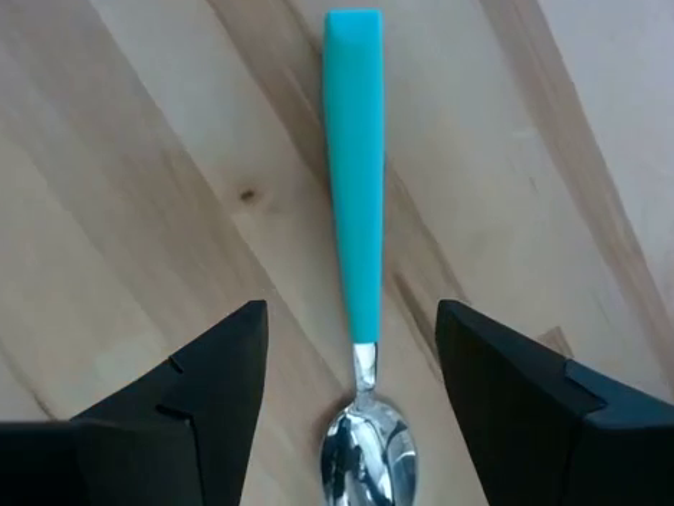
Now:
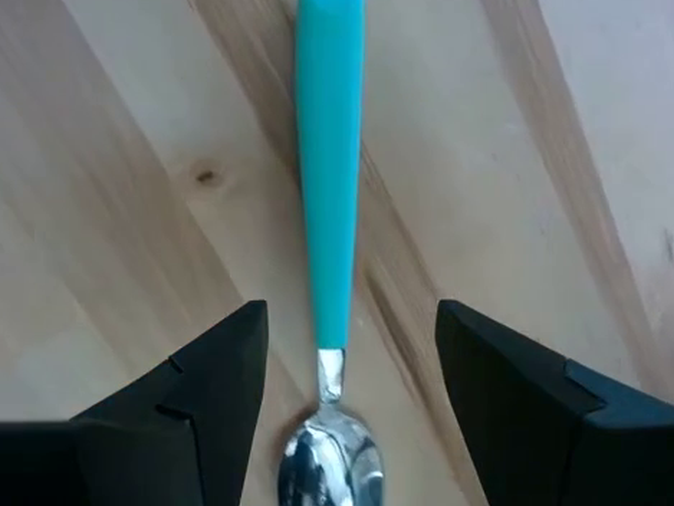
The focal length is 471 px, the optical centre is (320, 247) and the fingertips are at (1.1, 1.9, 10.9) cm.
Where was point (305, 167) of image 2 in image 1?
[335, 184]
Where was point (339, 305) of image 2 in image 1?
[370, 304]
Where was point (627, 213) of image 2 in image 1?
[640, 209]
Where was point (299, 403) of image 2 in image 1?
[338, 392]
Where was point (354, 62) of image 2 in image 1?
[375, 87]
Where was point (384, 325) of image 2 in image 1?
[413, 320]
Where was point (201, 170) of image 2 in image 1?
[243, 189]
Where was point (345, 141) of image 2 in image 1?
[371, 161]
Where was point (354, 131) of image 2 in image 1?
[378, 151]
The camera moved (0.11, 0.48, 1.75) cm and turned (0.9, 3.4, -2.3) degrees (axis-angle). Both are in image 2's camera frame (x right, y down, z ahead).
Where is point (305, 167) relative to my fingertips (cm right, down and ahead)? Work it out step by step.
In image 1: (335, 184)
Lens distortion: small
Corrected for the turn = (335, 184) rotated by (-0.9, -3.4, 2.3) degrees = (309, 192)
Parallax in y = 192 - 167 = 25 px
Pixels from centre = 192 - 247 = -55 px
Depth = (focal length * move down - pixels from centre * move ahead) / parallax = (471 * 0.48 - (-55) * 1.75) / 25 = (226.08 - (-96.25)) / 25 = 322.33 / 25 = 12.9 cm
Right of the camera = (x - centre x) * depth / focal length = (305 - 320) * 12.9 / 471 = -0.4 cm
Down from the camera = (y - centre y) * depth / focal length = (167 - 247) * 12.9 / 471 = -2.2 cm
From the fingertips = (right, down, depth) - fingertips = (-0.4, -2.2, 12.9) - (1.1, 1.9, 10.9) = (-1.5, -4.1, 2.0) cm
Is that point where the fingertips would close? no
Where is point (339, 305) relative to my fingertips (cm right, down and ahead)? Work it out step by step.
In image 1: (370, 304)
Lens distortion: small
Corrected for the turn = (370, 304) rotated by (-0.9, -3.4, 2.3) degrees = (339, 313)
Parallax in y = 313 - 305 = 8 px, too small to triangulate
Estimated depth ~ 14.8 cm
Right of the camera = (x - centre x) * depth / focal length = (339 - 320) * 14.8 / 471 = 0.6 cm
Down from the camera = (y - centre y) * depth / focal length = (305 - 247) * 14.8 / 471 = 1.8 cm
From the fingertips = (right, down, depth) - fingertips = (0.6, 1.8, 14.8) - (1.1, 1.9, 10.9) = (-0.5, -0.1, 3.9) cm
Is that point where the fingertips would close? no
